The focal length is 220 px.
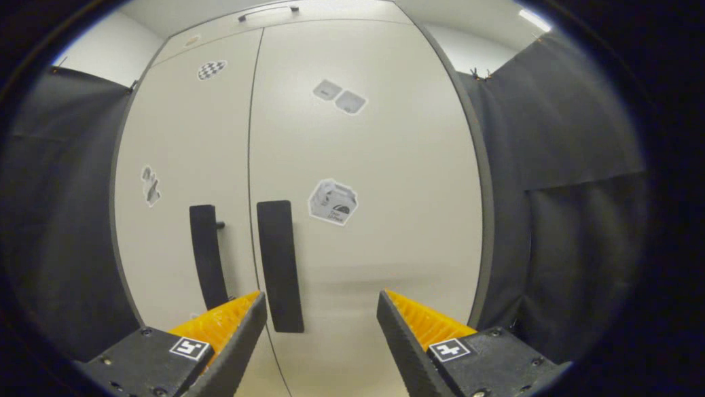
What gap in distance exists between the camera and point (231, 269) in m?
0.207

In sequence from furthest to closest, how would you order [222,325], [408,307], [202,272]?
1. [202,272]
2. [408,307]
3. [222,325]

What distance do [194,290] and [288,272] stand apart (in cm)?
15.1

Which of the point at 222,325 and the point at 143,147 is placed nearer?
the point at 222,325

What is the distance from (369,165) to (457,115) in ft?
0.466

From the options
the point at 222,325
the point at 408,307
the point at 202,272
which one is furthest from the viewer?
the point at 202,272

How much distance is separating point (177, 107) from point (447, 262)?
42.8 centimetres

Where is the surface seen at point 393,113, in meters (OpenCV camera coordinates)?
(0.049, -0.110, 0.229)

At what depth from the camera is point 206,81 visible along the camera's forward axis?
221 millimetres

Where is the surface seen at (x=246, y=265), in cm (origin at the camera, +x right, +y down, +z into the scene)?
(-11.6, 8.4, 20.9)

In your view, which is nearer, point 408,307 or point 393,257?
point 408,307

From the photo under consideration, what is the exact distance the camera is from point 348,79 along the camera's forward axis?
9.09 inches

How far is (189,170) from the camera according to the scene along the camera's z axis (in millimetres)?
210

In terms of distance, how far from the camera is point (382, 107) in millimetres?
229

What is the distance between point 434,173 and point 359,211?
0.095m

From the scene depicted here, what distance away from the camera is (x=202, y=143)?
0.214m

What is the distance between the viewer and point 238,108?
8.69 inches

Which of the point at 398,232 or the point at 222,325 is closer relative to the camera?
the point at 222,325

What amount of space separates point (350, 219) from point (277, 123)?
5.71 inches

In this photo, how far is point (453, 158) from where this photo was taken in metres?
0.229

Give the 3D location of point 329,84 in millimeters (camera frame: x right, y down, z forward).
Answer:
(-22, -156, 229)

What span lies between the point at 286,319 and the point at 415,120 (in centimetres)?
28.2

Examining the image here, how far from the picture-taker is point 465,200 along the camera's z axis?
0.227 meters
